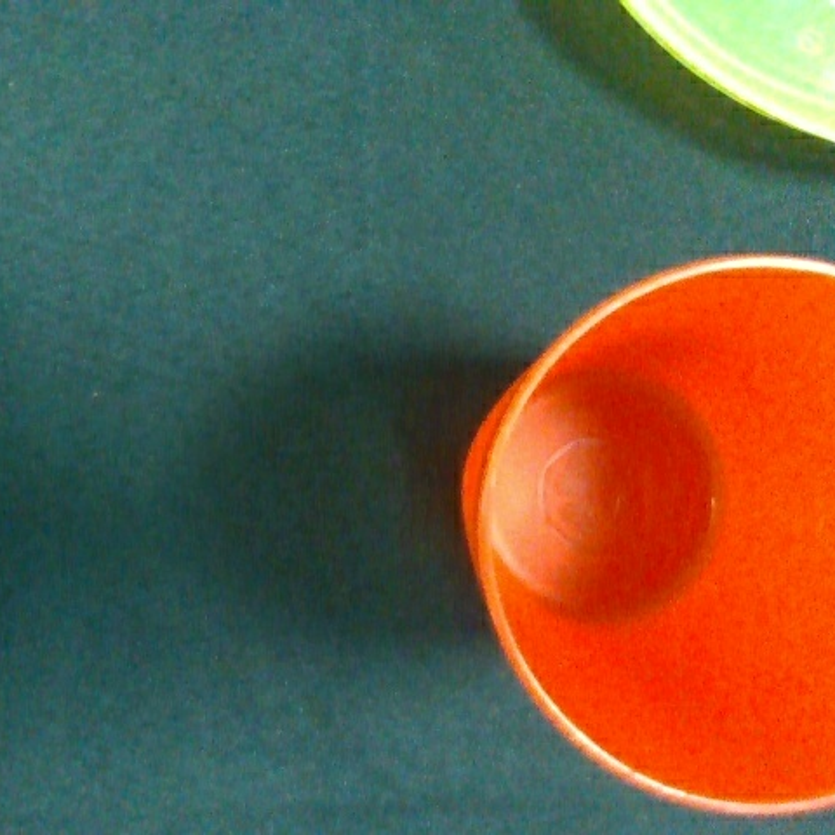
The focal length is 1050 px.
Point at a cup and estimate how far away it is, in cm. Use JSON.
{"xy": [675, 540], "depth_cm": 22.9}
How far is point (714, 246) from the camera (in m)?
0.230
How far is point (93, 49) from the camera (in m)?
0.230
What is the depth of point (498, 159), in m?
0.230
